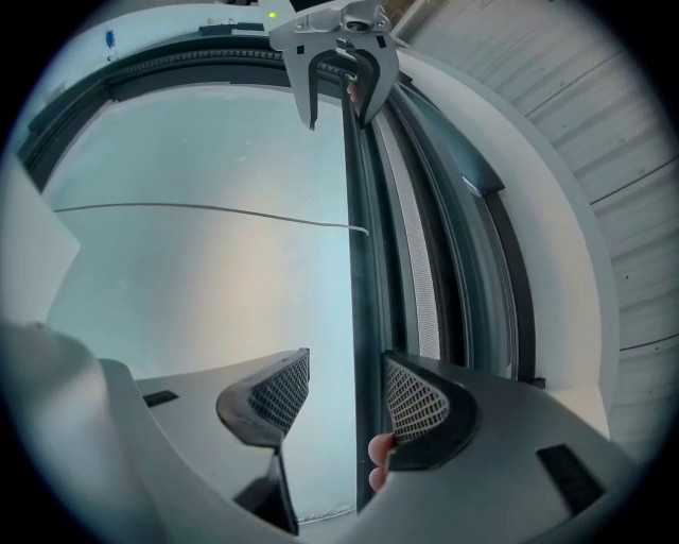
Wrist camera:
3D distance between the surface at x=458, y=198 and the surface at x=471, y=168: 62.4 centimeters
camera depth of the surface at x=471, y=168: 46.7 centimeters
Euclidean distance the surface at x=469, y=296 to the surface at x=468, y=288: 0.7 centimeters
